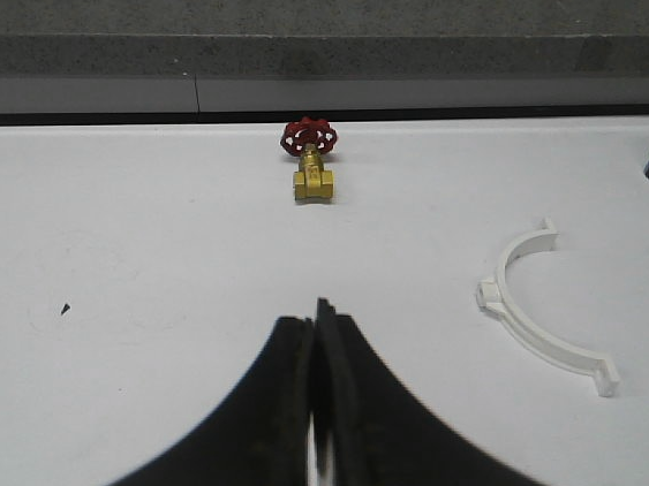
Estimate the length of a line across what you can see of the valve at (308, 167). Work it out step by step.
Physical span ≈ 7.3 cm
Opposite edges: (308, 118), (308, 197)
Apparent span = 197 - 118 = 79 px
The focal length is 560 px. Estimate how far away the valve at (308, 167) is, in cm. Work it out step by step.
Depth = focal length * physical span / apparent span = 560 * 7.3 / 79 = 51.7 cm
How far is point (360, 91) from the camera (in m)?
0.576
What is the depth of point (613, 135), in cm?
57.4
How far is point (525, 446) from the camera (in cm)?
34.5
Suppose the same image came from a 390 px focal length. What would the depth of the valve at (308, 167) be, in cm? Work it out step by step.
Depth = focal length * physical span / apparent span = 390 * 7.3 / 79 = 36.0 cm
